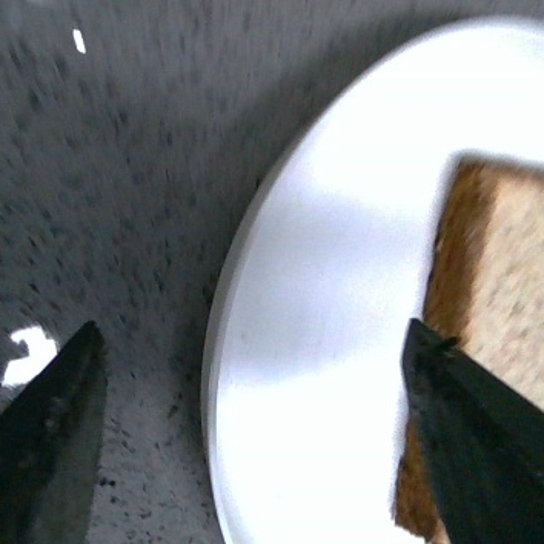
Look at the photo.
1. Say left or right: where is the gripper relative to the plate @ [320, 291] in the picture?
left
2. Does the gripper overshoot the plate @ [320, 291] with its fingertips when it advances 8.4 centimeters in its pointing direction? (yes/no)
Yes
